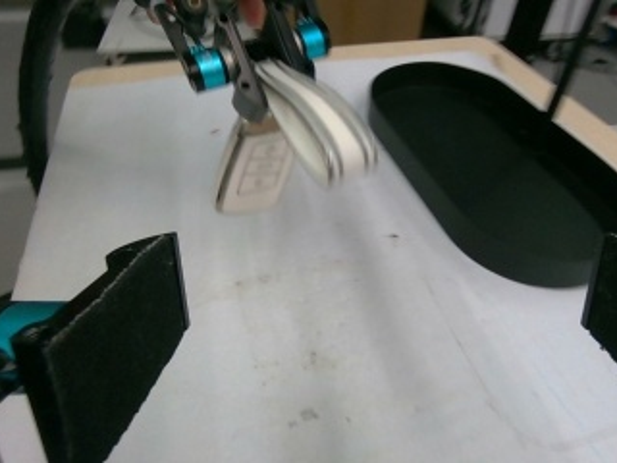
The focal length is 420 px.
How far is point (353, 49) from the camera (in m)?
0.581
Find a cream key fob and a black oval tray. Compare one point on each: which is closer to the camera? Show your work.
Cream key fob: pixel (255, 168), depth ~ 21.4 cm
Black oval tray: pixel (525, 197), depth ~ 35.6 cm
Compare the depths: 21.4 < 35.6
Closer: cream key fob
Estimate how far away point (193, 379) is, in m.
0.231
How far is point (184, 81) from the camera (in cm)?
47.6
